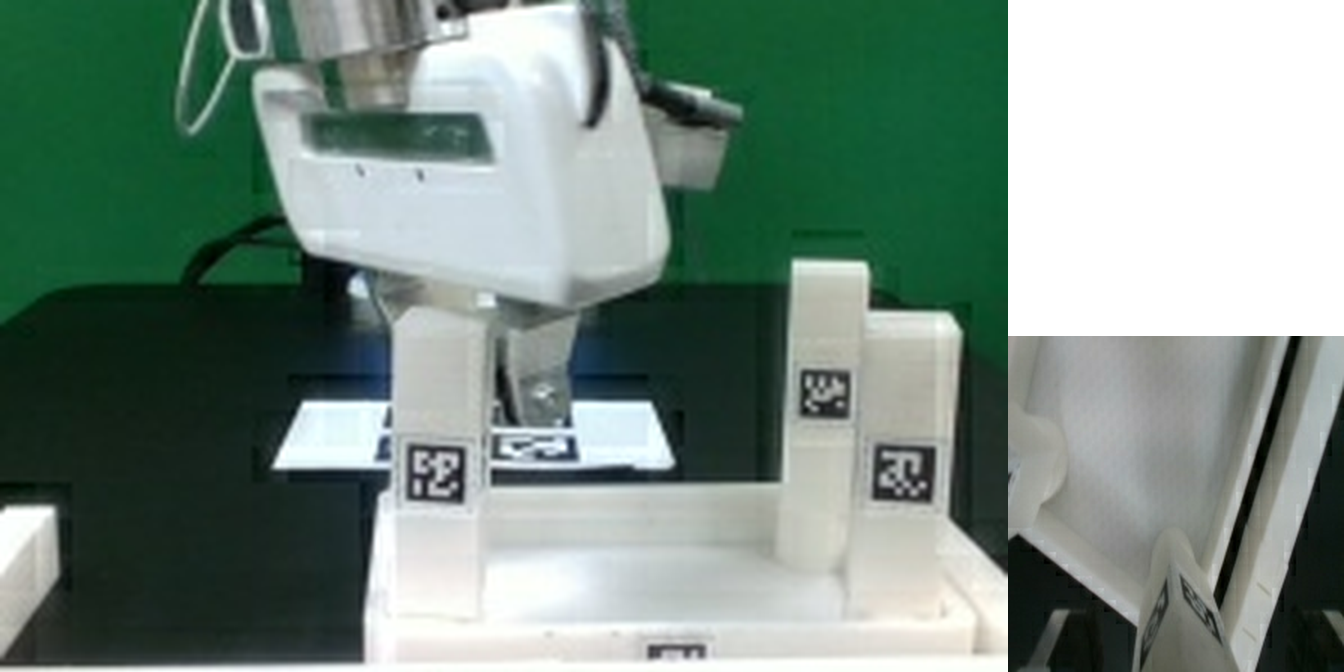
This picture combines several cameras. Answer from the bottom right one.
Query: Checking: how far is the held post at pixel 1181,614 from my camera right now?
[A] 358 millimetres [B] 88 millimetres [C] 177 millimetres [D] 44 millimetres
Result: B
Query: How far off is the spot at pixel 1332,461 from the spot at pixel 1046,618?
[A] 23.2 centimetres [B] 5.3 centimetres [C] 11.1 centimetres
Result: A
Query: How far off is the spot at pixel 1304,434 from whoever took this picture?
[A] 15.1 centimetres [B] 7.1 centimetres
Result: A
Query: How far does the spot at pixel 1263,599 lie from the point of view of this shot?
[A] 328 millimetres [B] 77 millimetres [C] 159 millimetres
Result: C
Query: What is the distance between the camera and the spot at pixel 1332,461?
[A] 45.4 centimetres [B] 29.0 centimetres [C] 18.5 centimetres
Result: C
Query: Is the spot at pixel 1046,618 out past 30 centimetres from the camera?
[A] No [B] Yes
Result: A
